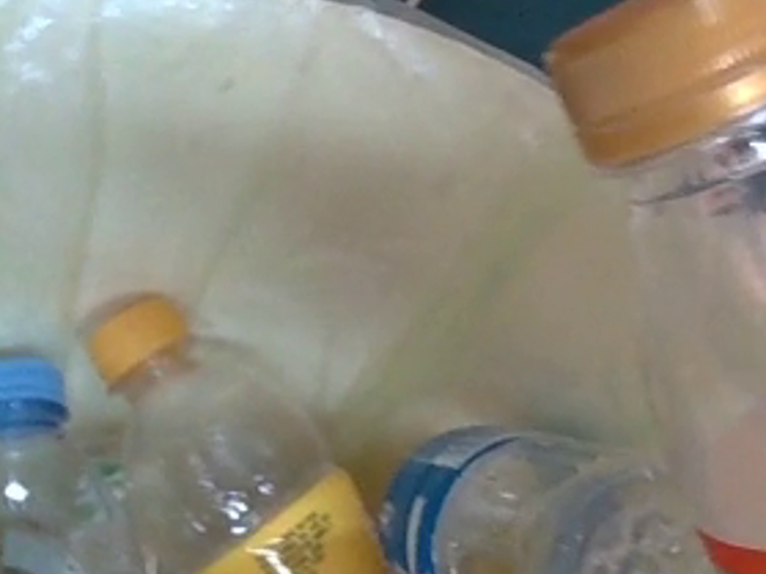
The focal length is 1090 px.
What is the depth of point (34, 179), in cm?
29.8
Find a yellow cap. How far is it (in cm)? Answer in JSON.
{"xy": [750, 26], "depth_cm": 13.5}
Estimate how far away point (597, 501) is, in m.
0.260
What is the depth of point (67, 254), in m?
0.326
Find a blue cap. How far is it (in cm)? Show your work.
Location: (1, 391)
Edge pixels: (3, 359), (11, 427)
Size in the image = √((11 − 3)² + (427 − 359)²) = 68 px
Physical size ≈ 2.1 cm
Depth = focal length × physical size / size in the image = 1090 × 2.1 / 68 = 33.7 cm
